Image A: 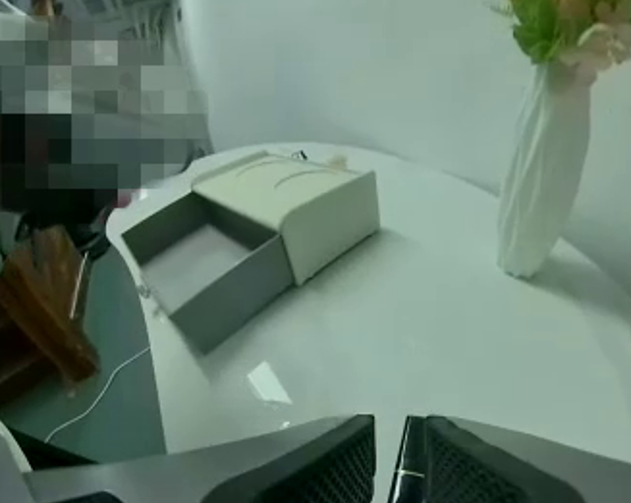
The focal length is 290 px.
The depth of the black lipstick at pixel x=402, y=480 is 136 mm.
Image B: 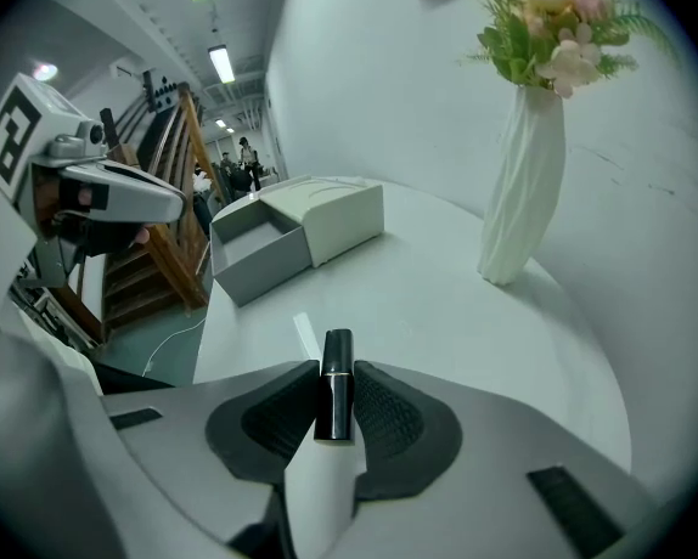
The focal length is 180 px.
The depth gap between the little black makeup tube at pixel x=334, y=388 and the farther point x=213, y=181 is 2075 mm.
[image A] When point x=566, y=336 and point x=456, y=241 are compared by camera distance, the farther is point x=456, y=241.
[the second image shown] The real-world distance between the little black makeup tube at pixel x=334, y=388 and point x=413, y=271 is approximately 175 mm.
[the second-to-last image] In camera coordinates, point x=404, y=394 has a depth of 195 mm.
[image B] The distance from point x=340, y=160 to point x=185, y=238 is 1601 mm.
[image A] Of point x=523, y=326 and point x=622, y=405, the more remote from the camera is point x=523, y=326.
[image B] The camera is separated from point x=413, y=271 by 234 mm.
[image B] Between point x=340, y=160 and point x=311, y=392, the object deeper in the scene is point x=340, y=160.
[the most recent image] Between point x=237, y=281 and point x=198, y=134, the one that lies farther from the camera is point x=198, y=134.
